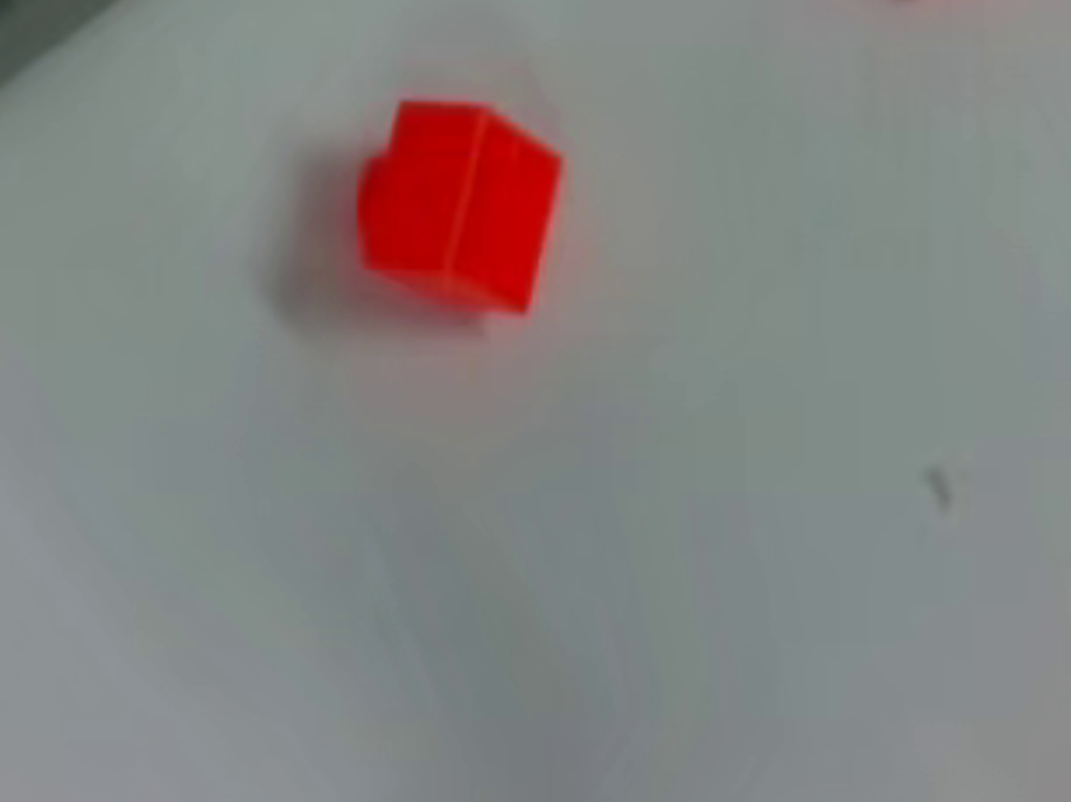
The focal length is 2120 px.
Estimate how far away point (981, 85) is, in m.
0.205
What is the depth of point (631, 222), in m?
0.202
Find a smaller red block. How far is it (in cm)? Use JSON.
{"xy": [453, 211], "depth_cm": 18.4}
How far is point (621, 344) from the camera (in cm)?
20.0
